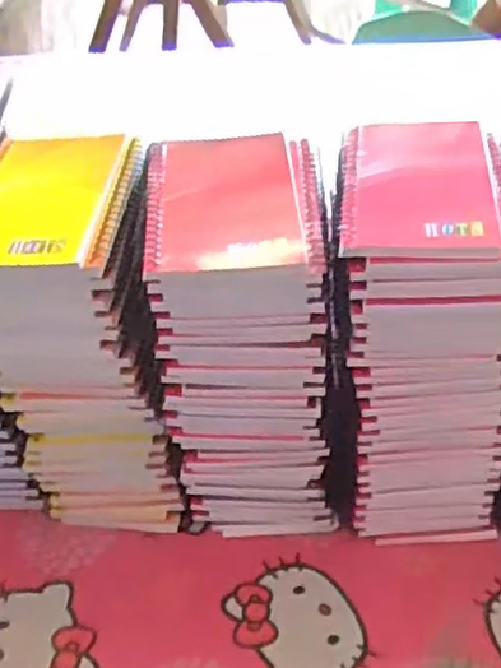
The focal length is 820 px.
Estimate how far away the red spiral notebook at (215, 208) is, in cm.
45.1
